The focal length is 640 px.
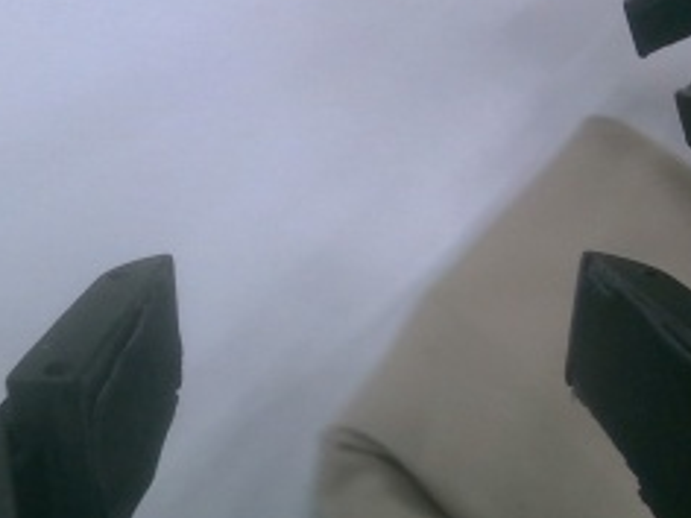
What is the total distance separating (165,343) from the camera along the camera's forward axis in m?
0.093

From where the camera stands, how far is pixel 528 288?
0.186 metres

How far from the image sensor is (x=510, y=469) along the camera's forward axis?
0.515 feet

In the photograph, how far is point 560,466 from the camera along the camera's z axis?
0.525 ft

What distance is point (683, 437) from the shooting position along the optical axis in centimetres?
7.7

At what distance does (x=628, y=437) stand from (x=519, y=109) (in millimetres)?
160

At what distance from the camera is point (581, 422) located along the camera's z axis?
0.550 feet

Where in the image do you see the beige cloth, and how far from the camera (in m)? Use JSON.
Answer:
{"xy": [516, 399], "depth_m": 0.167}

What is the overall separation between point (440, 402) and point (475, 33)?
150 millimetres

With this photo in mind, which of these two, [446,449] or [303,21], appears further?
[303,21]

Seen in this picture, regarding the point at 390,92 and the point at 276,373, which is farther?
the point at 390,92

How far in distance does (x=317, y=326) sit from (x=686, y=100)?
0.111m

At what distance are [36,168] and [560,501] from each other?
6.38 inches

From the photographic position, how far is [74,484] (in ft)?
0.215

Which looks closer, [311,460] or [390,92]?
[311,460]

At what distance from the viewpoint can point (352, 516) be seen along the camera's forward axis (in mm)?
144

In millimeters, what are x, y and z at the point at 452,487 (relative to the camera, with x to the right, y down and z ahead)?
(25, 54, 152)

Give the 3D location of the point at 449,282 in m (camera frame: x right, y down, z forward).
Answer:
(0.029, 0.007, 0.182)
